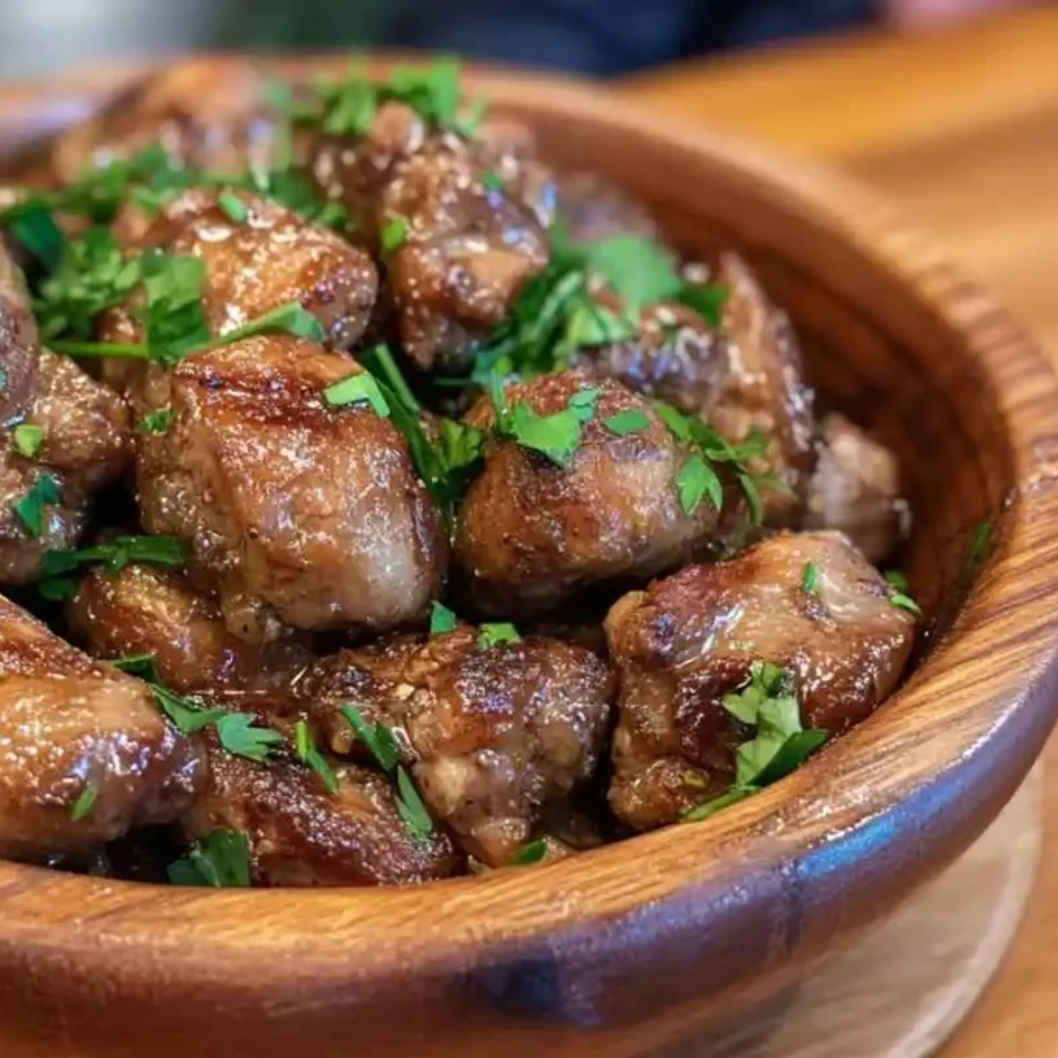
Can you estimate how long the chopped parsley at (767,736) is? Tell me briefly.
It's about 22 mm long.

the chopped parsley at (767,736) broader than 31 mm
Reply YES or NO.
NO

